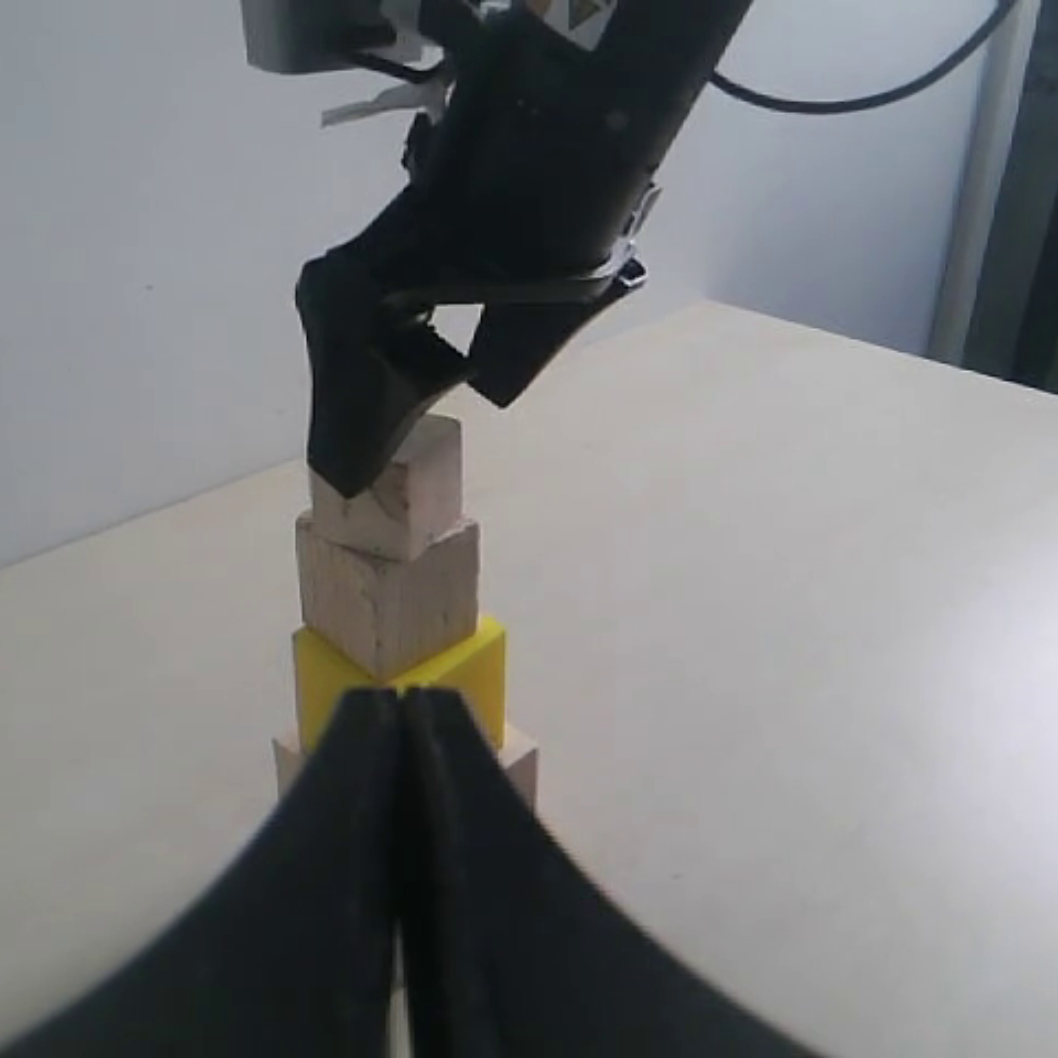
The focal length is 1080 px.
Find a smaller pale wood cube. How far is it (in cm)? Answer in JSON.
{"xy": [411, 508], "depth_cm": 36.5}
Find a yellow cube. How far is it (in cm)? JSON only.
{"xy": [470, 666], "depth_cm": 40.6}
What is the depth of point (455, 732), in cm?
10.4
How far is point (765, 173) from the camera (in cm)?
113.4
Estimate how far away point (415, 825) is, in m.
0.095
